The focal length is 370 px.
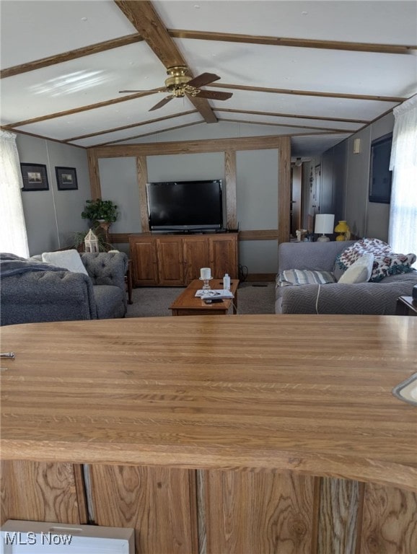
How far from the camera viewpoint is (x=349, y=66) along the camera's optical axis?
2793 millimetres

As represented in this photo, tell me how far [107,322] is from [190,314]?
1.87 meters

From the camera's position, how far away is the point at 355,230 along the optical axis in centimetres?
529

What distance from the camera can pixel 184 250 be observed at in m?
5.64

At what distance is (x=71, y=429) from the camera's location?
27.8 inches

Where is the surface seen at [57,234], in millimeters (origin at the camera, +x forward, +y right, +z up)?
(5164, -2128, 604)

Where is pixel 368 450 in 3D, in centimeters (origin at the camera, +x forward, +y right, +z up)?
(62, 27, -29)

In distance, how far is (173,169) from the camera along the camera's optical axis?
6.05m

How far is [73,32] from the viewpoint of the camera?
2.37 metres

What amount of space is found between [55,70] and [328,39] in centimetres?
207

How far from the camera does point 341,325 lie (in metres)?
1.21

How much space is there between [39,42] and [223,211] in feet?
12.8

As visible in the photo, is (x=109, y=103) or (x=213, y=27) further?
(x=109, y=103)

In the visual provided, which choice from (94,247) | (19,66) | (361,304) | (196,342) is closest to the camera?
(196,342)

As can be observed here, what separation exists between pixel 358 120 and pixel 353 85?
1.44m

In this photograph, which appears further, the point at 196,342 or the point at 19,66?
the point at 19,66

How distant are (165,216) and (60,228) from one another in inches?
61.7

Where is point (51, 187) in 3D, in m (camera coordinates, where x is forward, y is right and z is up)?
(5.05, -2.16, 1.23)

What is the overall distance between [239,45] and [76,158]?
12.7 feet

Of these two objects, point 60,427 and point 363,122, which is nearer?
point 60,427

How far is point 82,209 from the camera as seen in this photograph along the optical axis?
5.95m

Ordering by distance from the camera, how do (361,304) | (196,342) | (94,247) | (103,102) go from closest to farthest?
(196,342) → (361,304) → (103,102) → (94,247)

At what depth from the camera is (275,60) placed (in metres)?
2.92
